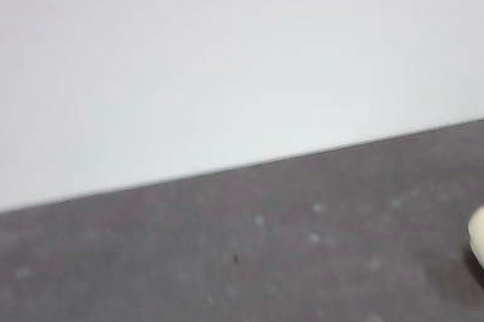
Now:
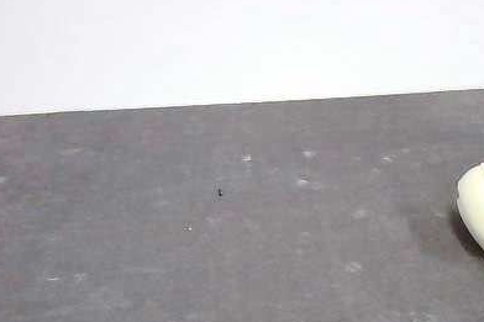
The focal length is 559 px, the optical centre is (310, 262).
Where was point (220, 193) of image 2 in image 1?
[236, 259]
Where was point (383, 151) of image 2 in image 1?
[391, 195]
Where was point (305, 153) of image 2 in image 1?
[315, 208]
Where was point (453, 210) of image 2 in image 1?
[467, 250]
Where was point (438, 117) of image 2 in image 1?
[442, 154]
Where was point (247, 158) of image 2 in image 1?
[259, 220]
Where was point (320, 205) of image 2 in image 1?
[334, 260]
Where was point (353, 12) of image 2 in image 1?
[346, 65]
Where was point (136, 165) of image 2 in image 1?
[154, 241]
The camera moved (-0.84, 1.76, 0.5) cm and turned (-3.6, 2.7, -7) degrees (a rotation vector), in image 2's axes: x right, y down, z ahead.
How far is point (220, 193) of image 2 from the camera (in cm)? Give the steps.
Same point in image 1: (236, 259)
Lens distortion: small
With the camera's turn undone = (236, 259) rotated by (3.6, -2.7, 7) degrees = (212, 213)
Parallax in y = 213 - 193 = 20 px
Pixels from centre = 213 - 262 = -49 px
Depth = (focal length * move down - pixels from centre * move ahead) / parallax = (559 * 1.76 - (-49) * 0.5) / 20 = (983.84 - (-24.5)) / 20 = 1008.34 / 20 = 50.4 cm
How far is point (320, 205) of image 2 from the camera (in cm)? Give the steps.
Same point in image 1: (334, 260)
Lens distortion: small
With the camera's turn undone = (334, 260) rotated by (3.6, -2.7, 7) degrees = (310, 226)
Parallax in y = 226 - 205 = 21 px
Pixels from centre = 226 - 262 = -36 px
Depth = (focal length * move down - pixels from centre * move ahead) / parallax = (559 * 1.76 - (-36) * 0.5) / 21 = (983.84 - (-18)) / 21 = 1001.84 / 21 = 47.7 cm
